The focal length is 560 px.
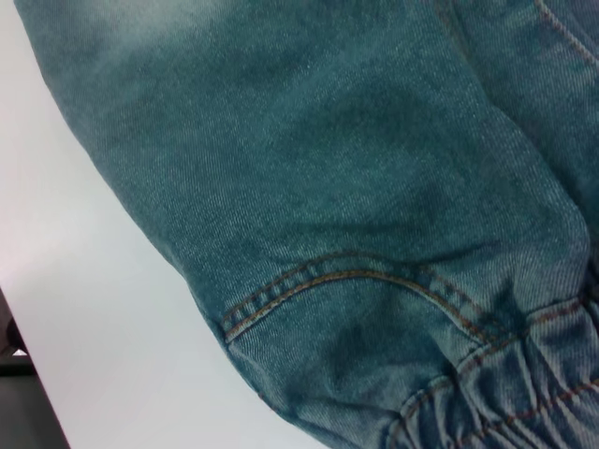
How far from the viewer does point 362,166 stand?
211mm

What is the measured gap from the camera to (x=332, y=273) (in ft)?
0.684

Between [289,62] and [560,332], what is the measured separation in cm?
14.2

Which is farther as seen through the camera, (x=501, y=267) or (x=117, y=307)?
(x=117, y=307)

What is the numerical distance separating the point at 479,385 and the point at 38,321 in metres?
0.199

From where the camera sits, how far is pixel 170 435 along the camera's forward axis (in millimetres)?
238

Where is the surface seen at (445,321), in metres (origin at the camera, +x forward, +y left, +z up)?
(0.196, -0.048, -0.033)

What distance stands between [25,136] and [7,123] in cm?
1.5

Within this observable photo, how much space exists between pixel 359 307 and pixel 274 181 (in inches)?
2.32

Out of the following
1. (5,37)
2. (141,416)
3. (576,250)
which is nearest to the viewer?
(576,250)

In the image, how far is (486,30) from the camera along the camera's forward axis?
0.208m

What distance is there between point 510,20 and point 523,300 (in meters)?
0.100

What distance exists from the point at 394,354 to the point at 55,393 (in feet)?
0.518

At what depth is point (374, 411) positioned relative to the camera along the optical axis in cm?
20.0

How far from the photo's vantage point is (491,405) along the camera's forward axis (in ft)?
0.624

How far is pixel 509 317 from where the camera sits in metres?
0.192

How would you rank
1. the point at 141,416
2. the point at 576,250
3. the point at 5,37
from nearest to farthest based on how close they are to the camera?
the point at 576,250
the point at 141,416
the point at 5,37

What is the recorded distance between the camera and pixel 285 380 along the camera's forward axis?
206 mm

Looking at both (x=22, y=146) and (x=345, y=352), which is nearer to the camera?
(x=345, y=352)

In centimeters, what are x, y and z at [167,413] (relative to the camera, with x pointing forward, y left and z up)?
(24.0, 5.8, -7.9)

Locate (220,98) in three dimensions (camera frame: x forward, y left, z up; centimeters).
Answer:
(23.9, 3.6, 5.4)

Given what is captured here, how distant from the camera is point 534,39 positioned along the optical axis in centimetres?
20.2

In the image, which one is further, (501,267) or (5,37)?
(5,37)
